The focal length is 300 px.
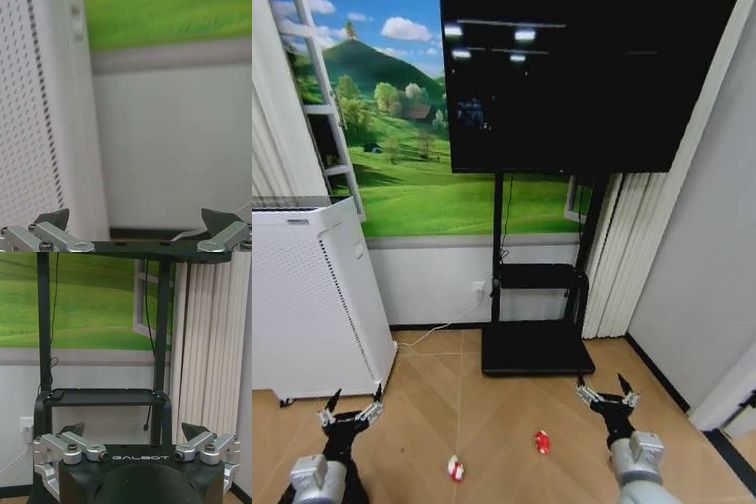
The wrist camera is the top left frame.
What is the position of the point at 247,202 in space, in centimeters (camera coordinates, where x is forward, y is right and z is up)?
(111.1, 45.6, -28.8)

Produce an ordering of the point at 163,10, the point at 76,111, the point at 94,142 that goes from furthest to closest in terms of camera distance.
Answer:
the point at 163,10 > the point at 94,142 > the point at 76,111

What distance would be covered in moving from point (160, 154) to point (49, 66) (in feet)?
2.141

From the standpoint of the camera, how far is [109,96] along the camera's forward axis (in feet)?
3.612

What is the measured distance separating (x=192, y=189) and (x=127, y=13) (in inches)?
26.61

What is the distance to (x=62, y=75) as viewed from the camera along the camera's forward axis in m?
0.609

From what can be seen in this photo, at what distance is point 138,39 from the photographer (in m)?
1.035

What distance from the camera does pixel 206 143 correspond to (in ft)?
3.550

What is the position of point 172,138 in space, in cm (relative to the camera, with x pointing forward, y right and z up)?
(109.9, 17.1, -4.4)

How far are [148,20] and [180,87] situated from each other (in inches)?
9.63

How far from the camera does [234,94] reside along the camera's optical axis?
102.5 centimetres

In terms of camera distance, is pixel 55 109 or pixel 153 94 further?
pixel 153 94

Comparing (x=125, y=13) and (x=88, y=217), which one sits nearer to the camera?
(x=88, y=217)

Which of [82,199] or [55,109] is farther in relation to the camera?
[82,199]

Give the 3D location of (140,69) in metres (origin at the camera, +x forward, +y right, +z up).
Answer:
(1.059, 0.049, 0.194)

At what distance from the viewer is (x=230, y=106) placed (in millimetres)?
1036

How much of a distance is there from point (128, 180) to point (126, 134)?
18.8cm

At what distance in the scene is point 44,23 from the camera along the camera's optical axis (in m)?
0.557

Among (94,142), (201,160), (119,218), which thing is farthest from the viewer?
(119,218)

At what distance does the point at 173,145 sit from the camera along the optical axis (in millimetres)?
1106

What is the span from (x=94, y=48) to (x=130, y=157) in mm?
417

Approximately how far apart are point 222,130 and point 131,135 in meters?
0.322

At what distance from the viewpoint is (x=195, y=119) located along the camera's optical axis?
1.068 meters
